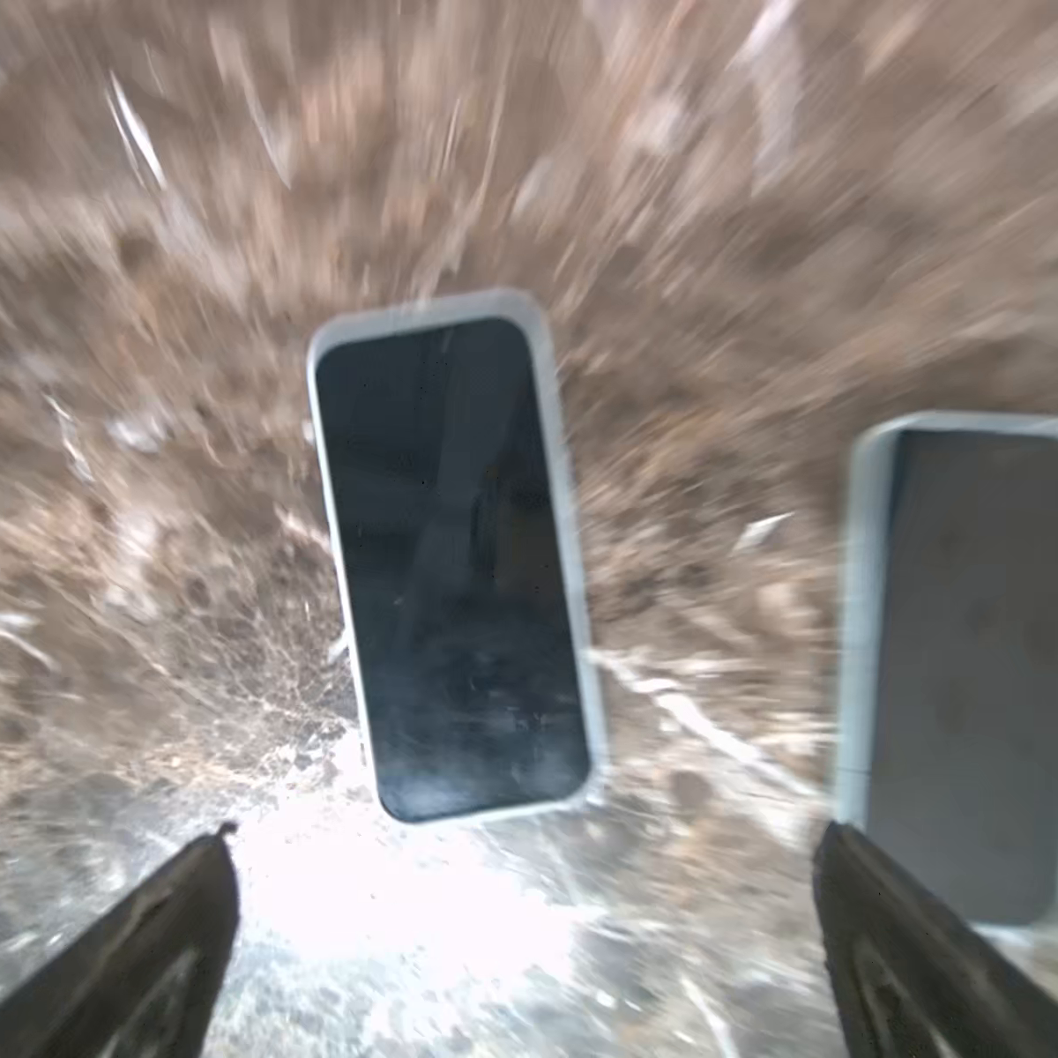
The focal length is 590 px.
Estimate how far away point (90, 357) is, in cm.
19.5
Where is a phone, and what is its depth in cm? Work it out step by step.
Location: (447, 479)
Opposite edges: (338, 576), (576, 540)
Size in pixels = √((576 - 338)² + (576 - 540)²) = 241 px
Real size ≈ 8.0 cm
Distance from the camera = focal length × real size / size in pixels = 590 × 8.0 / 241 = 19.6 cm
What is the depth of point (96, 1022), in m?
0.065
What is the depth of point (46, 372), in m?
0.195
